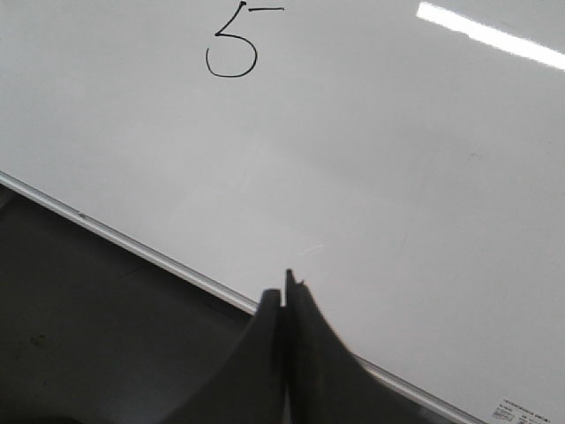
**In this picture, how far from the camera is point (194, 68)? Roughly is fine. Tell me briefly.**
43 cm, roughly.

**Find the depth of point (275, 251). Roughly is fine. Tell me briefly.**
About 46 cm from the camera.

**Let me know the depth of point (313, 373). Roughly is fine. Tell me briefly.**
7 cm from the camera.

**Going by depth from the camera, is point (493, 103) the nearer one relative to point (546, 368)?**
Yep.

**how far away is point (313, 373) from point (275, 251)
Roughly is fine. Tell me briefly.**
Somewhere around 39 cm.

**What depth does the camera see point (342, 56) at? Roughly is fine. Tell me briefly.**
Its depth is about 38 cm.

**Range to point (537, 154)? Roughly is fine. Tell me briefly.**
Close to 35 cm.

